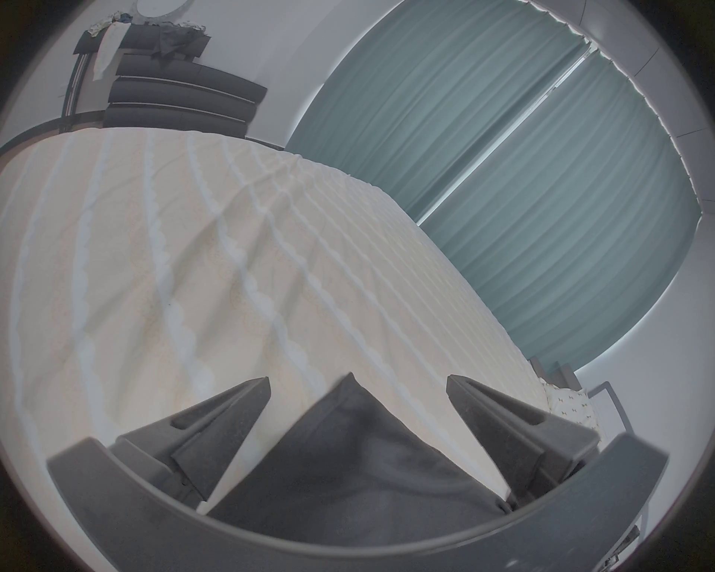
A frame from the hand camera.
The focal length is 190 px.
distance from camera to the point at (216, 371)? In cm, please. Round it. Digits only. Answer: 11
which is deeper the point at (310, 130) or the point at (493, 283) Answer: point at (310, 130)
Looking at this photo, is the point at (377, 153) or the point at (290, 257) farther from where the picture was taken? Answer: point at (377, 153)
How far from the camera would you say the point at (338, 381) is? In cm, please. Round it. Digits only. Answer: 17
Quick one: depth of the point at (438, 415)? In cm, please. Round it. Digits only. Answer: 21
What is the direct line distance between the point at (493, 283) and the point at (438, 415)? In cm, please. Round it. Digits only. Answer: 131
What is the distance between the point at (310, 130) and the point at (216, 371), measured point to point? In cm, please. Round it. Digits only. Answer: 212
